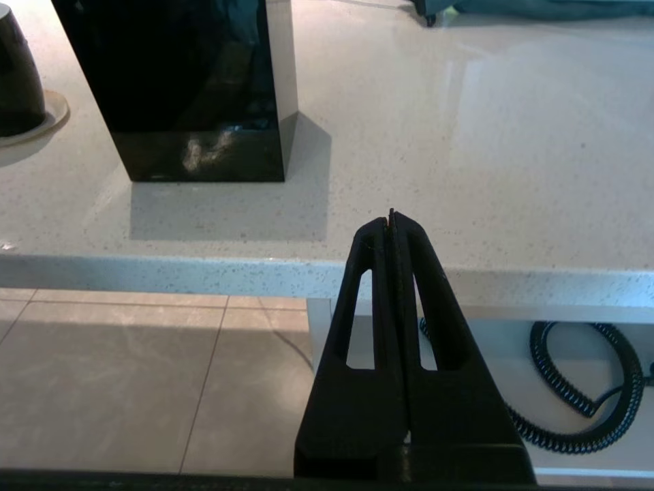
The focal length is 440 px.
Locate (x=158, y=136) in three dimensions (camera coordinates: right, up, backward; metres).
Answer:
(-0.126, 0.082, -0.336)

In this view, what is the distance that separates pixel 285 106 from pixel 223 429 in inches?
40.84

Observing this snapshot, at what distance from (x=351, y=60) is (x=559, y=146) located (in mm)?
264

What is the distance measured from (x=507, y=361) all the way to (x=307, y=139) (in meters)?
0.47

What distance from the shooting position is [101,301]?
146.3 centimetres

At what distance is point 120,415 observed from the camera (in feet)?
3.96

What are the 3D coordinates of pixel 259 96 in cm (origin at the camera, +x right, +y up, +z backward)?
(-4.7, 10.3, -30.6)

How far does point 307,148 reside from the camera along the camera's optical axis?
397 mm

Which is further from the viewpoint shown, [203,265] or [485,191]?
[485,191]

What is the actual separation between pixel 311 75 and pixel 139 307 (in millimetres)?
1169

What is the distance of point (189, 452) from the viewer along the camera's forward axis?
1133 mm

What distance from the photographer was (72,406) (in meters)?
1.23

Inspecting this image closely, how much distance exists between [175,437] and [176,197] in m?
1.01

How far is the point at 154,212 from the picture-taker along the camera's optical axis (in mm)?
342

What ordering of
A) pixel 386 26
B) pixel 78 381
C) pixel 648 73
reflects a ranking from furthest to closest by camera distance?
pixel 78 381, pixel 386 26, pixel 648 73

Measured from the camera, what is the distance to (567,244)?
0.30 m

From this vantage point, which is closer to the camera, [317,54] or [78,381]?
[317,54]

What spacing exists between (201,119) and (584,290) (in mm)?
298

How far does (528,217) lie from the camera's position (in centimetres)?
32.3

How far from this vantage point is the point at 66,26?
0.28 meters

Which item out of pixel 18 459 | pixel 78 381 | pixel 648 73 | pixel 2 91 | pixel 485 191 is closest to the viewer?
pixel 485 191

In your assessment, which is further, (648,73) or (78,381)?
(78,381)

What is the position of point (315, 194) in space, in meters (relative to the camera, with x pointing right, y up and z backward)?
(-0.009, 0.040, -0.350)
